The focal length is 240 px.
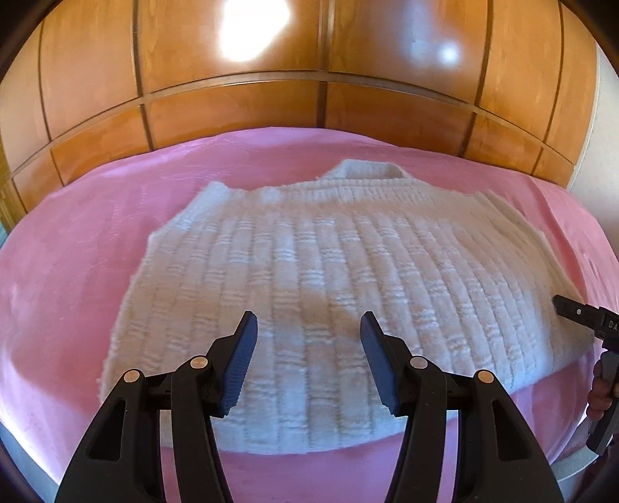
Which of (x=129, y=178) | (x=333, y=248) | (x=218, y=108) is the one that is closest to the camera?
(x=333, y=248)

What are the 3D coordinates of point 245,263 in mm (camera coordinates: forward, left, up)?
(166, 46, -3)

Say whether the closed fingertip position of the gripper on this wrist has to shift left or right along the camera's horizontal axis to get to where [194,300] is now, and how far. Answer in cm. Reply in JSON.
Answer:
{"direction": "left", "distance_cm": 7.6}

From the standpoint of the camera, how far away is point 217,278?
0.517 ft

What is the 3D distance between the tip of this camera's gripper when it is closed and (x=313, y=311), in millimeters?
9

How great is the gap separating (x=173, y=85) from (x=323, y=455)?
1.964 ft

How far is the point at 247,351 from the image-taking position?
97 millimetres

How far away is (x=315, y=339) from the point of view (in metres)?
0.128

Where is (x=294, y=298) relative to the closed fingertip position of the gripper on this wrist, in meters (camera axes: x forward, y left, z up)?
(0.014, 0.009, 0.010)

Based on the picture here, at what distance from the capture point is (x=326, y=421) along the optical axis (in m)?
0.101

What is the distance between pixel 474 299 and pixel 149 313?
219 mm

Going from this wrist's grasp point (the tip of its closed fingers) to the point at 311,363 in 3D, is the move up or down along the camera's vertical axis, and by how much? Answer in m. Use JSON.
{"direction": "down", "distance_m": 0.022}

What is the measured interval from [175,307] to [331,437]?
124 millimetres

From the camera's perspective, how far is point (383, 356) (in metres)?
0.084

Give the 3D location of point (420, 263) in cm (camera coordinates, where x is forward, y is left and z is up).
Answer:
(15.6, -7.9, -0.3)

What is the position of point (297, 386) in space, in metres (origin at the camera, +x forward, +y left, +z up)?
(0.112, 0.006, -0.067)

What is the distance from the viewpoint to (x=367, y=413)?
0.101 meters

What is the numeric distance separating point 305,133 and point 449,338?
0.421 metres

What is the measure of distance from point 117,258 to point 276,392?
0.227 m

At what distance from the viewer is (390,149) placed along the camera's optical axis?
1.315 ft

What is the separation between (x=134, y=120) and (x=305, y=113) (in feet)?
1.300

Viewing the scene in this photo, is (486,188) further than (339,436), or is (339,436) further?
(486,188)

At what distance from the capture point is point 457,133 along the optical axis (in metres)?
0.454

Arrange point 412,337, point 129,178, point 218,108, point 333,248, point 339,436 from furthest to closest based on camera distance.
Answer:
point 218,108 → point 129,178 → point 333,248 → point 412,337 → point 339,436

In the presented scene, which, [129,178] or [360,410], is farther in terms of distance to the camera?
[129,178]

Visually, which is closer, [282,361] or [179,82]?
[282,361]

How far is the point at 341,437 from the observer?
97 mm
